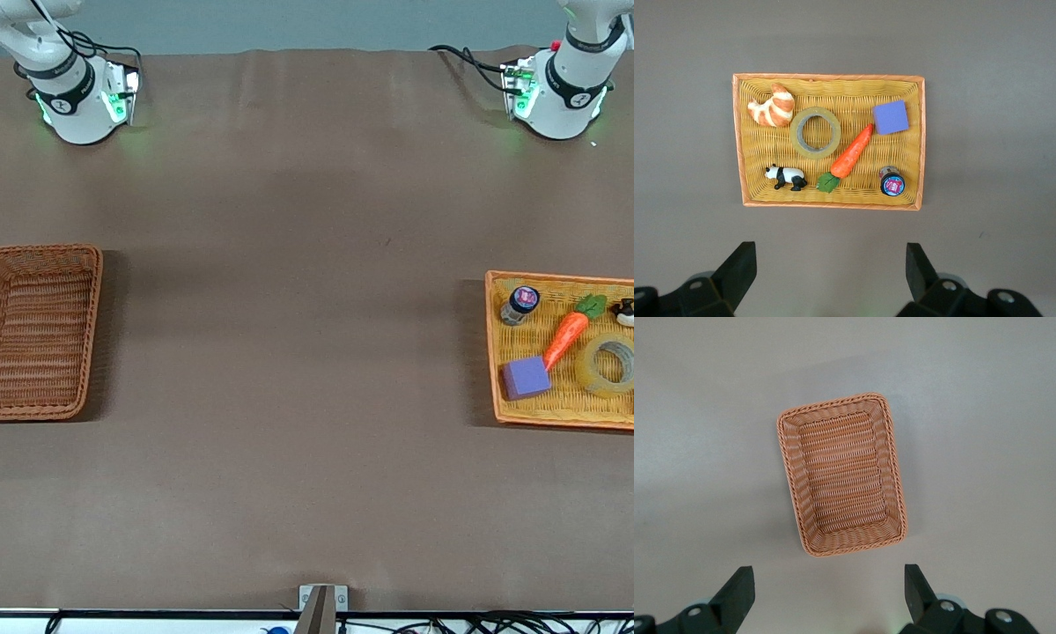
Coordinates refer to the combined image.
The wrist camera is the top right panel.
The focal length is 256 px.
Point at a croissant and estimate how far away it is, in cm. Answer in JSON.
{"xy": [772, 105], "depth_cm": 54.6}
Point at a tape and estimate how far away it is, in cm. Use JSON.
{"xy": [815, 132], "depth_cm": 60.0}
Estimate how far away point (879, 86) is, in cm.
54.3
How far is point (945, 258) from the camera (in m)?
0.643
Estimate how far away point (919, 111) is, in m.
0.531
